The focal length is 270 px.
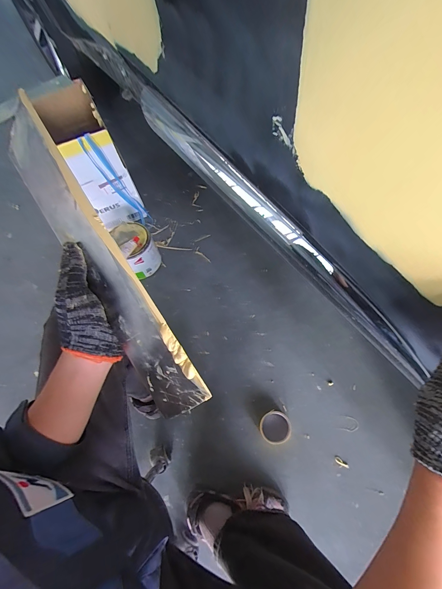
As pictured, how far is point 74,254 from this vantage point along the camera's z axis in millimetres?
307

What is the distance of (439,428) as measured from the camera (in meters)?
0.24

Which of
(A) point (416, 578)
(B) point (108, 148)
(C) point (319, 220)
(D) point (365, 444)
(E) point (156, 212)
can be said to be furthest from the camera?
(E) point (156, 212)

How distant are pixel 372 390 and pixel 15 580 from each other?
827 millimetres

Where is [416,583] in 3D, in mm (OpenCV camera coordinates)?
(167, 247, 208)

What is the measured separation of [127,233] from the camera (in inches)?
38.54

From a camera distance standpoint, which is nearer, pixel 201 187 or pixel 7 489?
pixel 7 489

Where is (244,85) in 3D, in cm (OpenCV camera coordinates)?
(3.4, -29.5, 39.4)

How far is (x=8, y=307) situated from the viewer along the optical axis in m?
1.07

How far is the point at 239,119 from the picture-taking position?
0.44 metres

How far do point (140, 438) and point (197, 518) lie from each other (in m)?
0.28

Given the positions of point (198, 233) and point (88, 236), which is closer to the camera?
point (88, 236)

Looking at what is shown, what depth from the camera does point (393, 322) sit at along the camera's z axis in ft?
1.24

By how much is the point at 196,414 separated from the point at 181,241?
660 mm

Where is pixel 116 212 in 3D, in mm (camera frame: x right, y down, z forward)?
(-415, -324, 1098)

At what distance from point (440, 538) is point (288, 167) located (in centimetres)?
43.9

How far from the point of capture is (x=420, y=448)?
251mm

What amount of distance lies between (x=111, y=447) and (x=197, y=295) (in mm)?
594

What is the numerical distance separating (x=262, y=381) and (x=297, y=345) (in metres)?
0.17

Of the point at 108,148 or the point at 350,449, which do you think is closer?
the point at 350,449

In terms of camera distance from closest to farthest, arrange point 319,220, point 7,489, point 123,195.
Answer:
point 7,489 → point 319,220 → point 123,195

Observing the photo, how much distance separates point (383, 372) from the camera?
2.487ft

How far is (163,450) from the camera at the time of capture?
2.383ft
